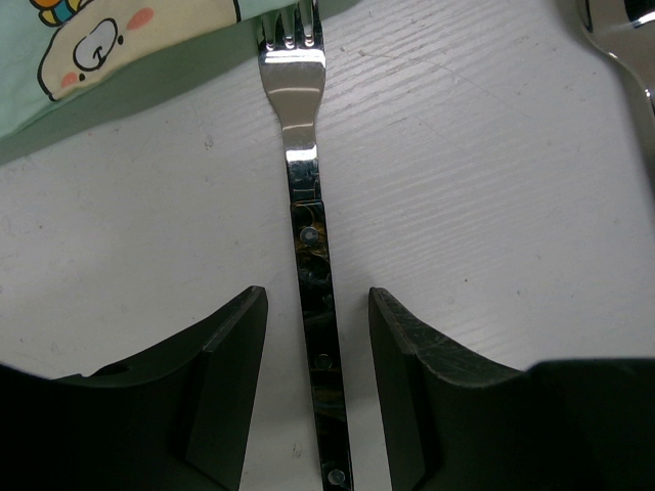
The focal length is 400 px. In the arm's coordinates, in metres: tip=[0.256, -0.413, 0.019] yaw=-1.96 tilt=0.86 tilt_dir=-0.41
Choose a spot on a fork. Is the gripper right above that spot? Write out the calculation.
Fork: pixel (307, 205)
Going straight down, the gripper lands at: (314, 294)
Error right in the picture: about -0.002 m
Error up in the picture: about 0.033 m
Picture right, in the arm's axes = (cos(yaw), sin(yaw)) = (cos(-1.96), sin(-1.96)) = (-0.379, -0.925)
Picture up, in the arm's axes = (-sin(yaw), cos(yaw)) = (0.925, -0.379)
Move = error right * picture right + error up * picture up = -0.002 * (-0.379, -0.925) + 0.033 * (0.925, -0.379) = (0.031, -0.011) m
Goal = tip + move = (0.256, -0.413) + (0.031, -0.011) = (0.287, -0.424) m
Distance to move = sqrt(0.031^2 + (-0.011)^2) = 0.033 m
Lined up (within 0.02 m)? 0.033 >= 0.02, so no
